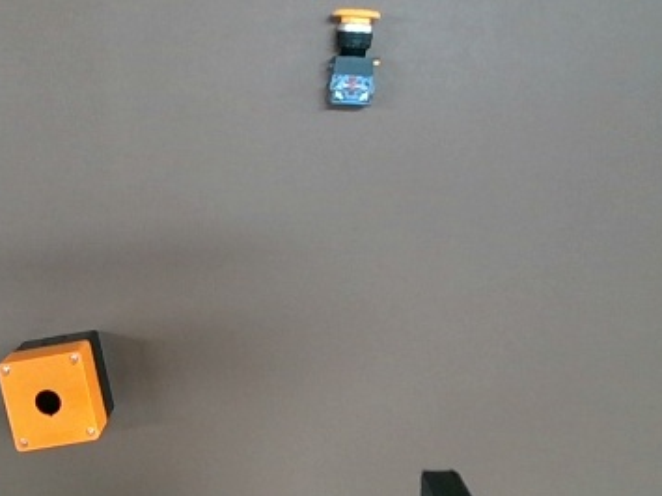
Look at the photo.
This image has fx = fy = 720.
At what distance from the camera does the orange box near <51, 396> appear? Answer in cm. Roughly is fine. About 58 cm
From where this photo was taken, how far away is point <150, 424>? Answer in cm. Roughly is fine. About 65 cm
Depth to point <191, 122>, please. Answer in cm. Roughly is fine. About 60 cm
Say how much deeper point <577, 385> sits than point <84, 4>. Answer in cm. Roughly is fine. About 9 cm
